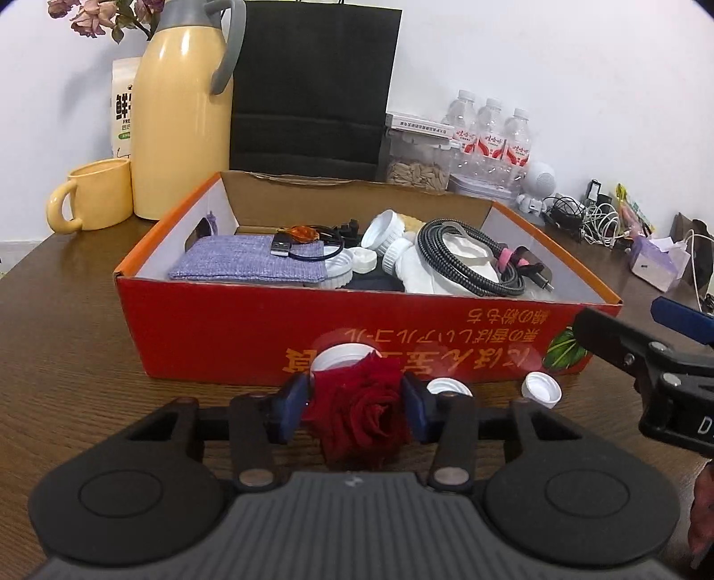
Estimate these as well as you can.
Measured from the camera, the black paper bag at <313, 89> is 43.7 centimeters away.
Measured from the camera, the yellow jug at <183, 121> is 31.3 centimeters away.
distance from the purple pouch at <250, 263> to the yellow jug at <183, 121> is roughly 25.5 centimeters
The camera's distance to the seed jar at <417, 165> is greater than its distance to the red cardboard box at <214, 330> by 34.3 centimeters.
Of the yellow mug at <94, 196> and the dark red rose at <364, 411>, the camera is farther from the yellow mug.
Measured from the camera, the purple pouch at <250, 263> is 20.2 centimeters away.
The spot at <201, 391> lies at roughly 17.5 centimeters from the camera.
